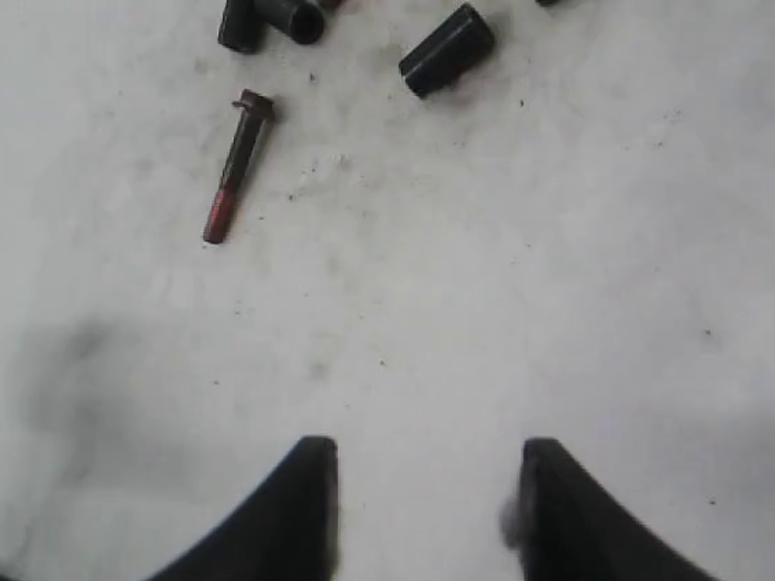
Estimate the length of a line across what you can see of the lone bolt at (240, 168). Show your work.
Actual size ≈ 7.0 cm
Edges: (223, 241), (258, 94)
Size in pixels = sqrt((258 - 223)^2 + (241 - 94)^2) = 151 px
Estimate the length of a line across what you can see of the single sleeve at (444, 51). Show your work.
Actual size ≈ 1.9 cm
Edges: (429, 34), (464, 73)
Size in pixels = sqrt((464 - 429)^2 + (73 - 34)^2) = 52 px
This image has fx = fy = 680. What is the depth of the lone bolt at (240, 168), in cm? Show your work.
Distance from the camera = focal length * actual size / size in pixels = 680 * 7.0 / 151 = 31.5 cm
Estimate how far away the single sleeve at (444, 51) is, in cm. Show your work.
Distance from the camera = focal length * actual size / size in pixels = 680 * 1.9 / 52 = 24.8 cm
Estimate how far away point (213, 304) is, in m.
0.32
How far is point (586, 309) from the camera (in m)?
0.22
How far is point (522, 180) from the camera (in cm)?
23.8
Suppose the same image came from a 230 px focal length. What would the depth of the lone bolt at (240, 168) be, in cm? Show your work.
Distance from the camera = focal length * actual size / size in pixels = 230 * 7.0 / 151 = 10.7 cm
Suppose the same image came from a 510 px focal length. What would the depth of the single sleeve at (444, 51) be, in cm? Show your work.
Distance from the camera = focal length * actual size / size in pixels = 510 * 1.9 / 52 = 18.6 cm
